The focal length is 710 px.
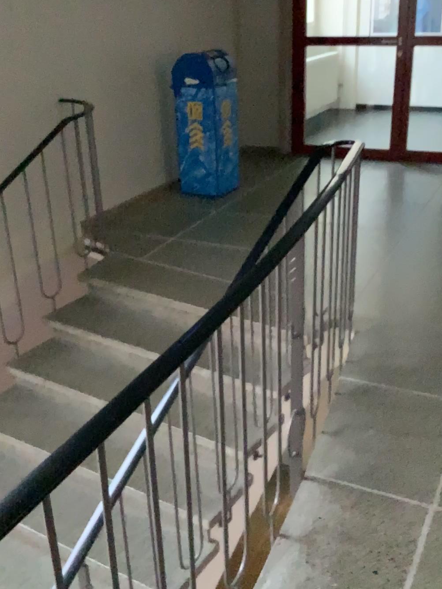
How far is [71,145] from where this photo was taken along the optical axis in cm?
485

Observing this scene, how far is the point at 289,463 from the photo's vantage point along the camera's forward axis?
7.81 ft

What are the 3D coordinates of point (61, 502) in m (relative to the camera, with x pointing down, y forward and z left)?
(0.95, 3.24, 0.72)

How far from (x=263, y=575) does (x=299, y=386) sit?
1.95 feet

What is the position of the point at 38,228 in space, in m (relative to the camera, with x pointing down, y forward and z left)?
(-0.42, 4.50, 1.15)

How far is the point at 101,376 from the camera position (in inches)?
156

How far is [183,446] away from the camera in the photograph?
217cm

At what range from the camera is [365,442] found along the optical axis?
2.61 m

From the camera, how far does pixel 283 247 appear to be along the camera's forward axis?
2145 millimetres

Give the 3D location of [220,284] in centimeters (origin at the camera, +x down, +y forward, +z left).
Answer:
(-6, 407, 0)

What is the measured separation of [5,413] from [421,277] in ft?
8.11

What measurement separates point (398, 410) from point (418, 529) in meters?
0.68

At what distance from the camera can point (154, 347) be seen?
3.91 meters

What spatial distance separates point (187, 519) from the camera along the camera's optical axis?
1890mm

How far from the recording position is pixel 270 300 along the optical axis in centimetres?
271

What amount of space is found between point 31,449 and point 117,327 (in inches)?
31.8
